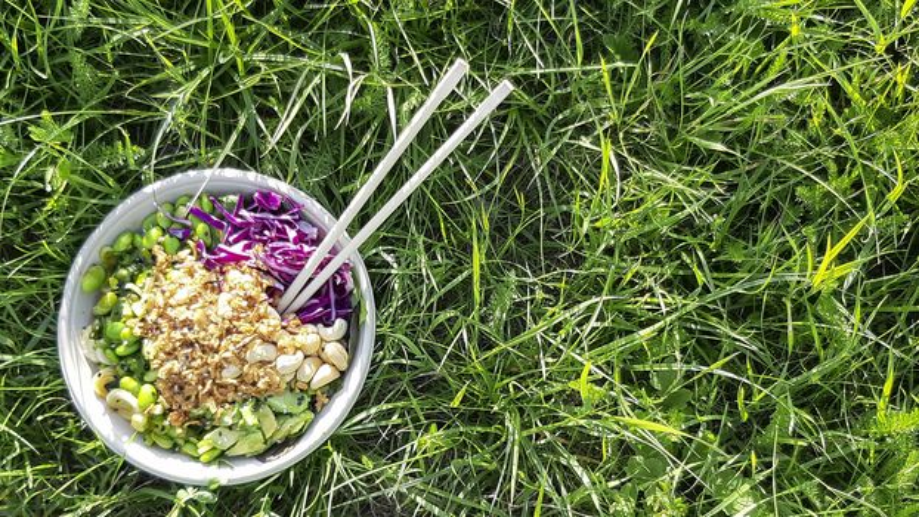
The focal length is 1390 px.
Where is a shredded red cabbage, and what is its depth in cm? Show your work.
Pixel: (275, 248)
Edges: (210, 198), (352, 307)
Size in pixels = sqrt((352 - 210)**2 + (307 - 198)**2) = 179 px
Physical size ~ 11.0 cm
Depth = focal length * physical size / size in pixels = 1390 * 11.0 / 179 = 85.4 cm
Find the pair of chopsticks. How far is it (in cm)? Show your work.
Pixel: (376, 177)
Edges: (281, 310), (506, 80)
Size in pixels = sqrt((506 - 281)**2 + (310 - 80)**2) = 322 px
Physical size ~ 17.5 cm
Depth = focal length * physical size / size in pixels = 1390 * 17.5 / 322 = 75.5 cm
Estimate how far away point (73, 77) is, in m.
0.88
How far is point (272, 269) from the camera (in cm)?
84.9
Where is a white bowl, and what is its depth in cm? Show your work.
Pixel: (120, 426)
Edges: (111, 213), (288, 464)
Size in pixels = sqrt((288 - 111)**2 + (464 - 213)**2) = 307 px
Physical size ~ 18.5 cm
Depth = focal length * physical size / size in pixels = 1390 * 18.5 / 307 = 83.8 cm
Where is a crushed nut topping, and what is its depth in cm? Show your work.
Pixel: (212, 334)
Edges: (157, 247), (250, 396)
Size in pixels = sqrt((250 - 157)**2 + (396 - 247)**2) = 176 px
Physical size ~ 10.3 cm
Depth = focal length * physical size / size in pixels = 1390 * 10.3 / 176 = 81.3 cm
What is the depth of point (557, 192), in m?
0.92
